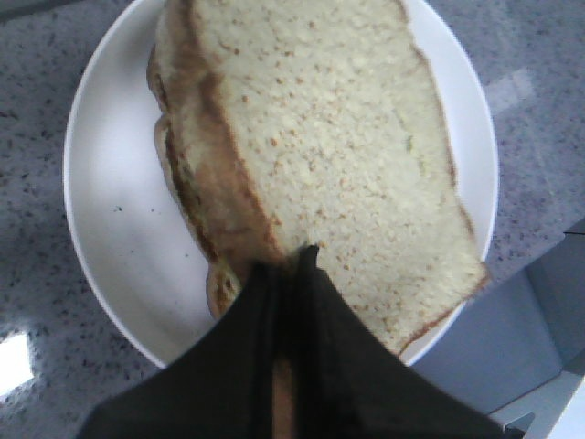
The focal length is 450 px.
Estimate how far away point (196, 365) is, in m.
0.072
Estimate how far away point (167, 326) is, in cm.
16.8
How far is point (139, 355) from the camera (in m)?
0.173
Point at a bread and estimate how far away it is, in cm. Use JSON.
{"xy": [302, 132], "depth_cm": 13.7}
